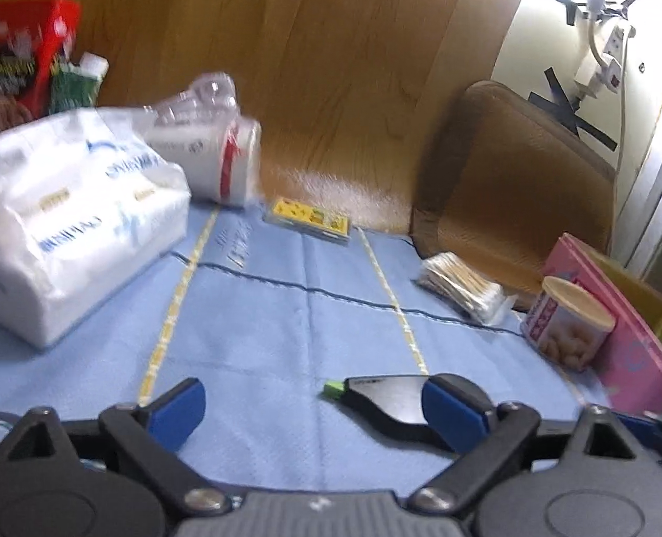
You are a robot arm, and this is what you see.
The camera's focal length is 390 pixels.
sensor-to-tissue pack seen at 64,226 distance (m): 0.16
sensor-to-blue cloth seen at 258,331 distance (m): 0.22
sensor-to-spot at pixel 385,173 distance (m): 0.49
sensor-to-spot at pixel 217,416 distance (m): 0.16
